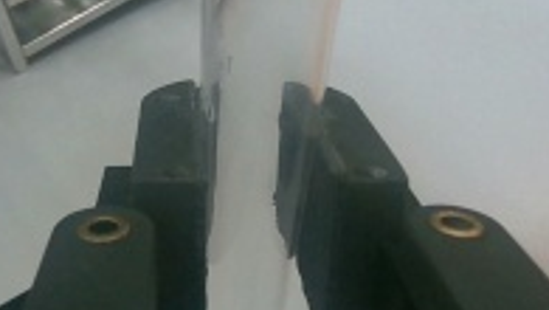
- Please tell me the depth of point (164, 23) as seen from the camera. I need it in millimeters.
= 331
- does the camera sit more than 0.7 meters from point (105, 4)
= no
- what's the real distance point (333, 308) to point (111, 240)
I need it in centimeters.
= 3.2
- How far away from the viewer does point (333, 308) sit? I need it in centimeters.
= 8.3
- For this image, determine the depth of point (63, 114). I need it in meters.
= 0.282
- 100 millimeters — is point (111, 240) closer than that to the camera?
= yes
